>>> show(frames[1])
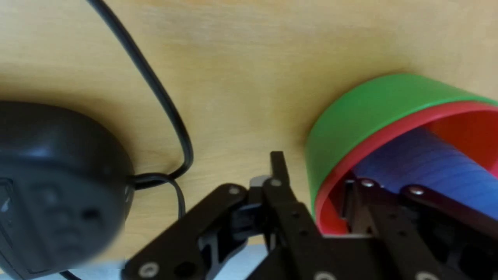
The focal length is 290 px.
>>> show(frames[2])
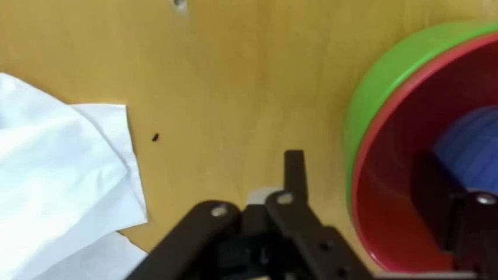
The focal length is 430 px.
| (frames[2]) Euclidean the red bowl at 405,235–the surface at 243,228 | 11 cm |
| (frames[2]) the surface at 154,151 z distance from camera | 20 cm |
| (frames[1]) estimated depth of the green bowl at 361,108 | 15 cm |
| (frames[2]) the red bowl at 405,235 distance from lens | 20 cm |
